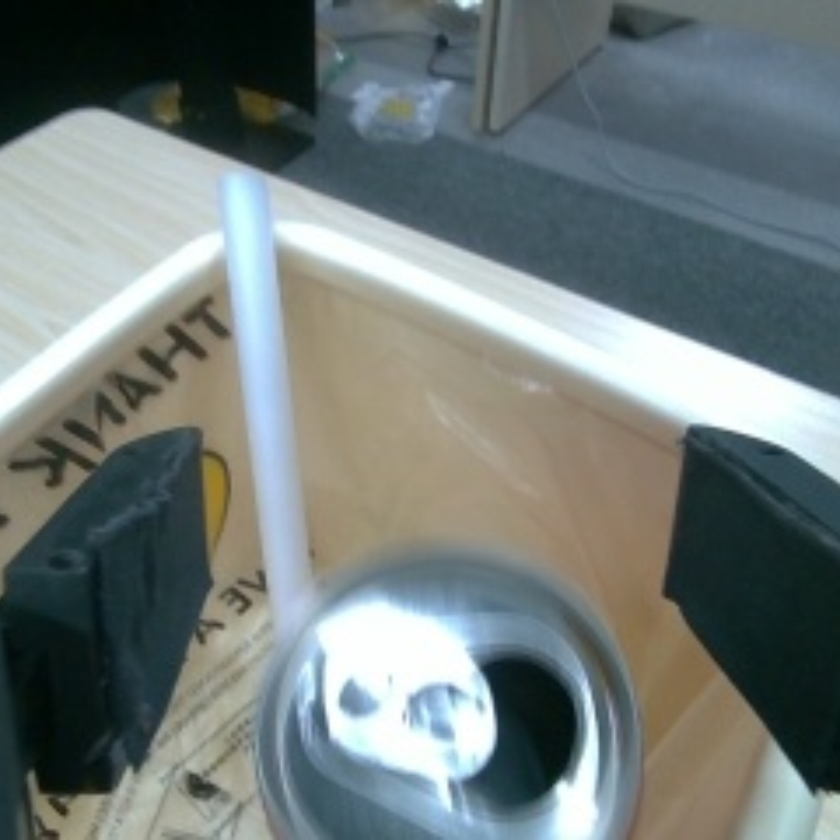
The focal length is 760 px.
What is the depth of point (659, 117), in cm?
171.2
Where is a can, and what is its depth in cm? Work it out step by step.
Pixel: (449, 708)
Endpoints: (264, 693), (631, 693)
Size in pixels = 631 - 264 = 367 px
Real size ≈ 5.3 cm
Distance = focal length · real size / size in pixels = 760 · 5.3 / 367 = 11.0 cm
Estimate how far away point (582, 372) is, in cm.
16.1
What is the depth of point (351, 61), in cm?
188.3
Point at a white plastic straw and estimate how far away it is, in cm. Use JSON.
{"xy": [243, 187], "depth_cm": 16.2}
